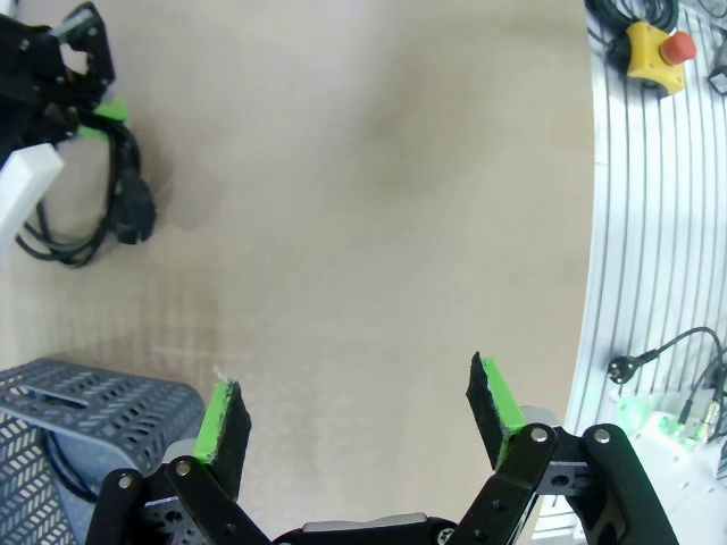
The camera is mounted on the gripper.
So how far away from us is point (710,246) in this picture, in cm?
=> Approximately 43.9 centimeters
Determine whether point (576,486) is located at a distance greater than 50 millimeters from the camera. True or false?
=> True
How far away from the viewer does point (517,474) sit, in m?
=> Approximately 0.080 meters
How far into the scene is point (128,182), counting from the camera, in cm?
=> Approximately 25.5 centimeters
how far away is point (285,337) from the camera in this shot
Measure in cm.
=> Approximately 30.7 centimeters
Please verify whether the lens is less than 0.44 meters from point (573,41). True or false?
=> True
